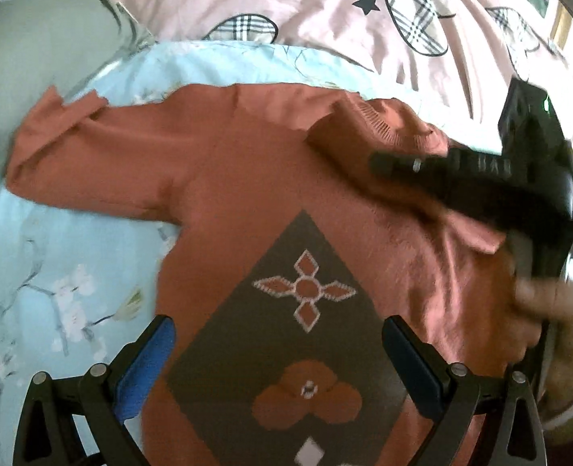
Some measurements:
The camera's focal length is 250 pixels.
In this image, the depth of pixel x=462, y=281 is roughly 21.3 cm.
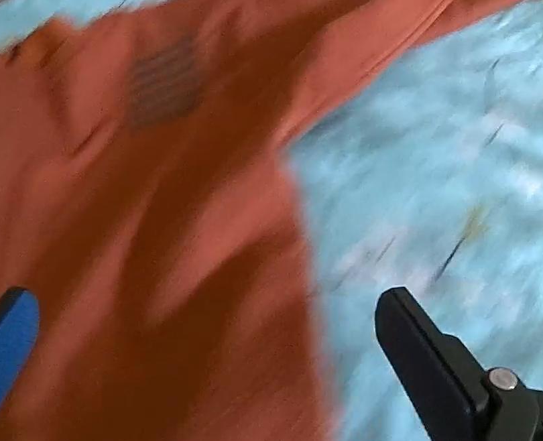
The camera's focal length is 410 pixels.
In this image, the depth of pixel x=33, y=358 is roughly 19.8 cm.
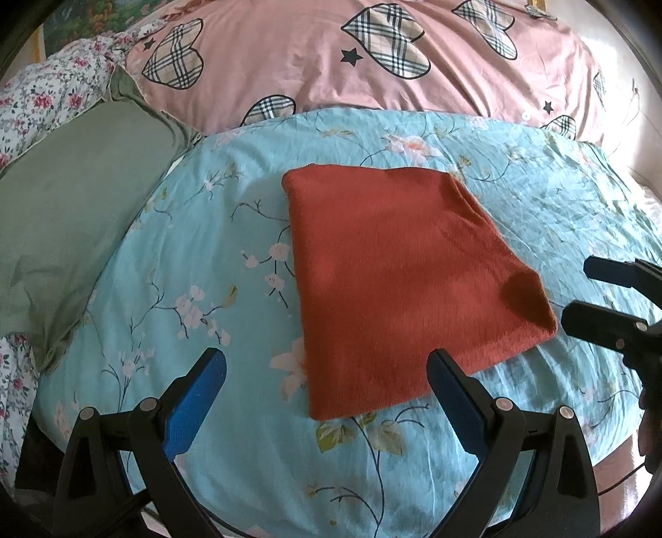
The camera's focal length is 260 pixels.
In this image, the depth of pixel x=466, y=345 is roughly 17.6 cm.
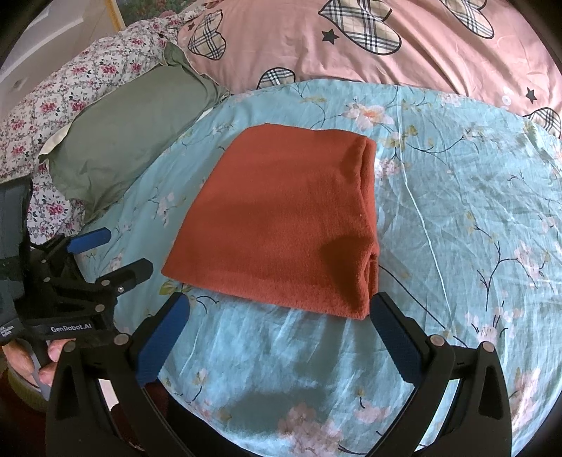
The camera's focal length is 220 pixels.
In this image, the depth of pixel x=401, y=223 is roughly 22.0 cm.
